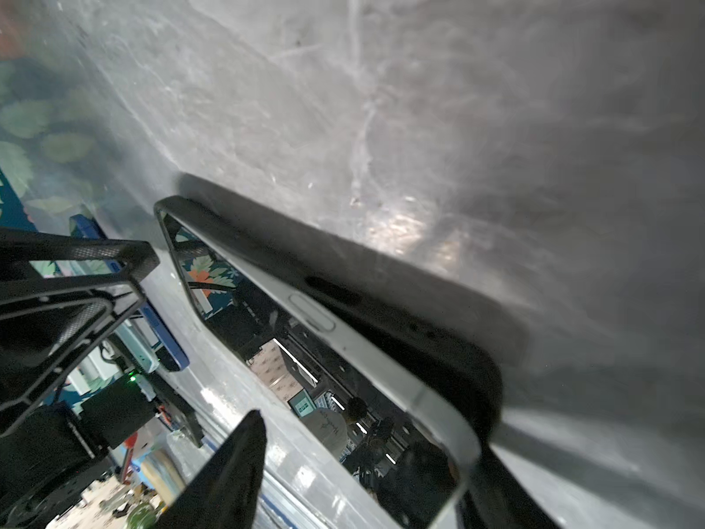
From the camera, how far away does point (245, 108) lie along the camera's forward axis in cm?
8.6

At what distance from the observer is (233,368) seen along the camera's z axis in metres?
0.199

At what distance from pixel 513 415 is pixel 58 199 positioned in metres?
0.386

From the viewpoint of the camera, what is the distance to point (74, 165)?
0.667ft

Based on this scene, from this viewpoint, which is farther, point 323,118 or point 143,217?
point 143,217

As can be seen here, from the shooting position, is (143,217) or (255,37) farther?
(143,217)

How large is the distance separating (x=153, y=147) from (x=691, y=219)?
0.167 m

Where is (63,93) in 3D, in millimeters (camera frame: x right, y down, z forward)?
(-158, -88, 158)

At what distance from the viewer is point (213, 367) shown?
8.94 inches

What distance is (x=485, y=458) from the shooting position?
7.1 cm

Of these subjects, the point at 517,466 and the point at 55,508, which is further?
the point at 55,508

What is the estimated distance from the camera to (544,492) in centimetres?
9.0

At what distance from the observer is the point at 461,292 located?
0.244 ft

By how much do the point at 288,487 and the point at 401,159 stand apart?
27.6cm

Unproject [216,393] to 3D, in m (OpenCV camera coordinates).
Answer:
(-0.116, 0.103, 0.254)

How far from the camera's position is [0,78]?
0.214 meters

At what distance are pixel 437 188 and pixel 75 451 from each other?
0.442m

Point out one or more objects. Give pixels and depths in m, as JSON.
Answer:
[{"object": "black phone case", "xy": [436, 330], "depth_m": 0.083}]
